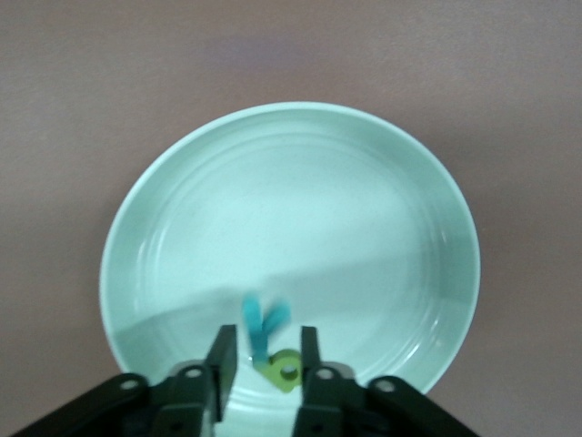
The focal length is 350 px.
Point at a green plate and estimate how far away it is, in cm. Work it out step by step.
Pixel: (364, 182)
Edge pixels: (103, 324), (468, 209)
Size in pixels = √((468 − 103)² + (324 − 209)²) = 383 px
Actual size ≈ 19.3 cm
Distance from the camera = focal length × actual size ÷ size in pixels = 350 × 19.3 ÷ 383 = 17.6 cm
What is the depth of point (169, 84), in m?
0.17
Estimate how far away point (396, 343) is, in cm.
21.7
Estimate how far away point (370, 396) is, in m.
0.11
